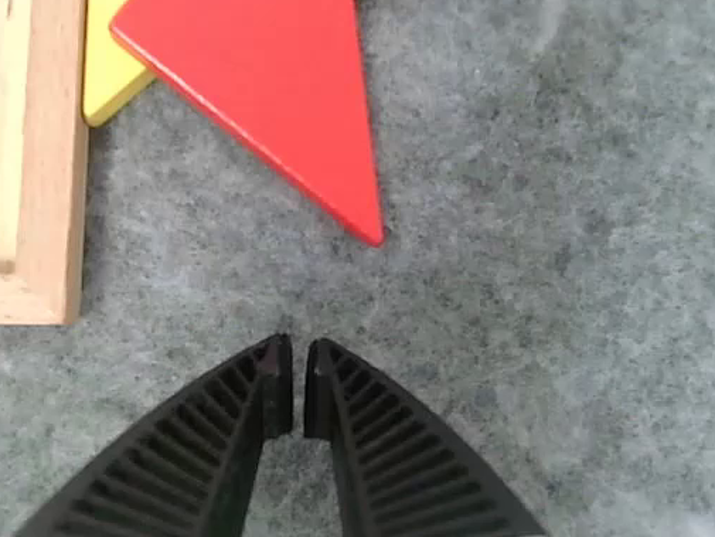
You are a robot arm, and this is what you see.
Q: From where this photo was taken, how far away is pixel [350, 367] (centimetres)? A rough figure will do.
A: 12 centimeters
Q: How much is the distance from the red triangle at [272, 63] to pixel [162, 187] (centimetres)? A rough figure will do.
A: 3 centimeters
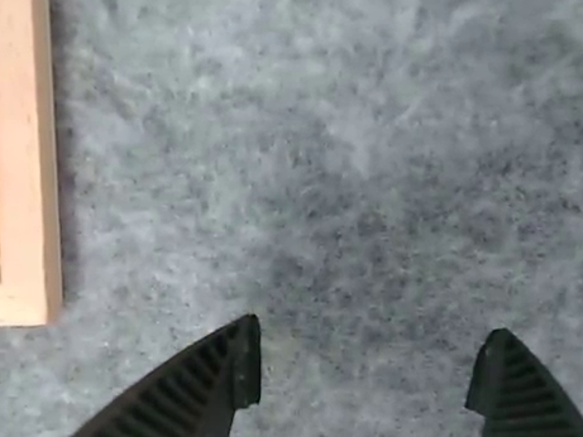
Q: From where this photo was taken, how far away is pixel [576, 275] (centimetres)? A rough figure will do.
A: 14 centimeters
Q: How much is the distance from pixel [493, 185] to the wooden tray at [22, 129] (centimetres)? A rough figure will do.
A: 11 centimeters
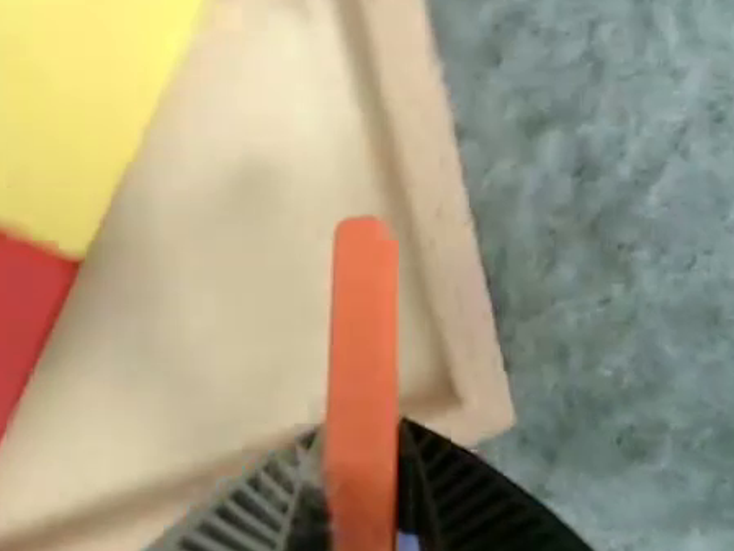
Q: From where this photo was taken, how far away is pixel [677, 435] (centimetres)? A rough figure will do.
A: 18 centimeters
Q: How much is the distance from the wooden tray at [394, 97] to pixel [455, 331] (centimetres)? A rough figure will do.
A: 5 centimeters
